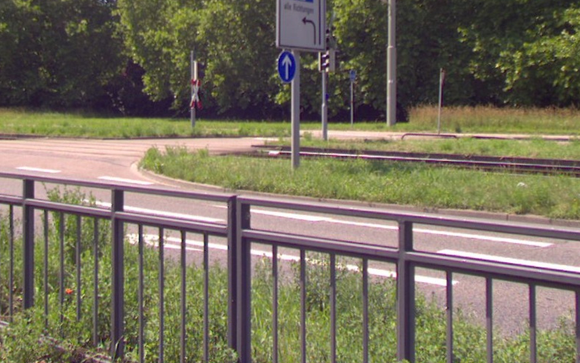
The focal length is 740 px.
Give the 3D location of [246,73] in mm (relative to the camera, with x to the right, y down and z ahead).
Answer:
(-2860, -6797, 47662)

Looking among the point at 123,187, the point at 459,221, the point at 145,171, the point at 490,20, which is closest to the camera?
the point at 459,221

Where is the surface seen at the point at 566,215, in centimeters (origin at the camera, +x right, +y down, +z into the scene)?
(358, 39, 1044)

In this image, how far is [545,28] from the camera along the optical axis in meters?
42.0

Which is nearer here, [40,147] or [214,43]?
[40,147]

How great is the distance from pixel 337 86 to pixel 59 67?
3083 cm

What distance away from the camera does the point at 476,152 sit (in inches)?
822

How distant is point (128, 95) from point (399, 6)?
32.9m

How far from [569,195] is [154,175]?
8.10 metres

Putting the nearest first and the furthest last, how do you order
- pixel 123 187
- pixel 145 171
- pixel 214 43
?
pixel 123 187 → pixel 145 171 → pixel 214 43

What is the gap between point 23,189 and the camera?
1325 centimetres

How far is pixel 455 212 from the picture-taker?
36.7 ft

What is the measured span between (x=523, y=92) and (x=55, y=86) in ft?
131

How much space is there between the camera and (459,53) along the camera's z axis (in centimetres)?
4227

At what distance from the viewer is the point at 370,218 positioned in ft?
35.9

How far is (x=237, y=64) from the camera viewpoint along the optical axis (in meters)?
47.3

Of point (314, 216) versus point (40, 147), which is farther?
point (40, 147)

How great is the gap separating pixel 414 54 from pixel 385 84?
8.29ft

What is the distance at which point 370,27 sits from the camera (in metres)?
42.1

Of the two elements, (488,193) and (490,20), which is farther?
(490,20)

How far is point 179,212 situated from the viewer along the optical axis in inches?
422

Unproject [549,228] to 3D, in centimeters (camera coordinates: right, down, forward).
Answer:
(331, 56, 1032)

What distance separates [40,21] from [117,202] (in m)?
54.7
